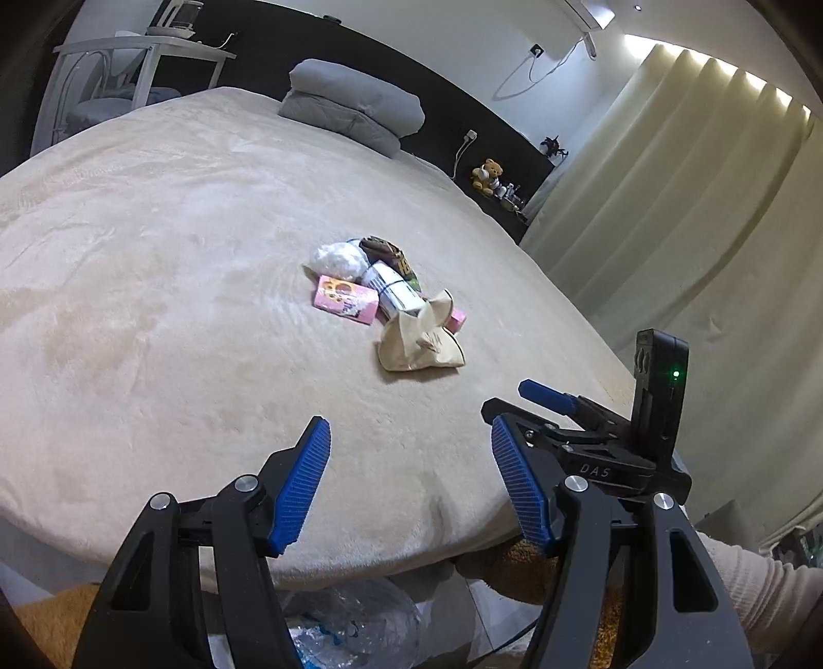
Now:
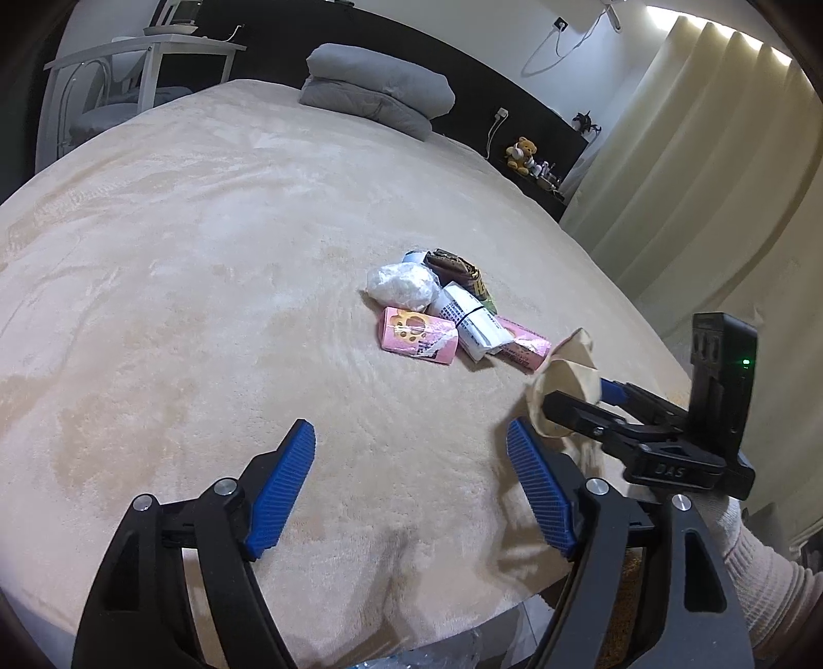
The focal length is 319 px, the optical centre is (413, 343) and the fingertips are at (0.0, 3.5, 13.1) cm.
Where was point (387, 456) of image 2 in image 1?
[304, 377]
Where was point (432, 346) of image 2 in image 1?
[355, 306]
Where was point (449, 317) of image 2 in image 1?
[374, 287]
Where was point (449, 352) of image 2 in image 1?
[370, 313]
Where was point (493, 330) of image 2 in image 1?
[409, 298]
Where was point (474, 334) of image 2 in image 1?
[392, 300]
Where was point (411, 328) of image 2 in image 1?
[339, 291]
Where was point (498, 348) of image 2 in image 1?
[413, 312]
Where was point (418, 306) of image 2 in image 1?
[347, 277]
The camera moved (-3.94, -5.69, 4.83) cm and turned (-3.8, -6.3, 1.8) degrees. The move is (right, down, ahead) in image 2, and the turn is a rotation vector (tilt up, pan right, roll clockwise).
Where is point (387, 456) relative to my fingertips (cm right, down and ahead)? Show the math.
Match in image 1: (304, 377)
Lens distortion: small
Without the rotation = (304, 377) rotated by (3.8, 6.3, -1.8) degrees = (343, 358)
Shift in y = 358 - 456 = -98 px
Pixels from centre = 358 - 343 = 15 px
Depth = (focal length · move down - pixels from centre · move ahead) / shift = (319 · (-5.69) - 15 · 4.83) / (-98) = (-1815.11 - 72.45) / (-98) = -1887.56 / (-98) = 19.3 cm
Right of the camera ≈ -1.7 cm
Down from the camera ≈ 7.2 cm
From the fingertips = (right, down, depth) - fingertips = (-1.7, 7.2, 19.3) - (0.0, 3.5, 13.1) = (-1.7, 3.7, 6.2) cm
Would the fingertips close on that exact spot? no
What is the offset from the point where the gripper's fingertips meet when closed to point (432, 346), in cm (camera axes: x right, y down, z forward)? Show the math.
Match in image 1: (355, 306)
Lens distortion: small
Without the rotation = (355, 306) rotated by (3.8, 6.3, -1.8) degrees = (389, 286)
Shift in y = 286 - 346 = -60 px
Pixels from centre = 286 - 343 = -57 px
Depth = (focal length · move down - pixels from centre · move ahead) / shift = (319 · (-5.69) - (-57) · 4.83) / (-60) = (-1815.11 - (-275.31)) / (-60) = -1539.8 / (-60) = 25.7 cm
Right of the camera = (x - centre x) · depth / focal length = (432 - 413) · 25.7 / 319 = 1.5 cm
Down from the camera = (y - centre y) · depth / focal length = (346 - 343) · 25.7 / 319 = 0.2 cm
From the fingertips = (right, down, depth) - fingertips = (1.5, 0.2, 25.7) - (0.0, 3.5, 13.1) = (1.5, -3.3, 12.6) cm
Would the fingertips close on that exact spot? no
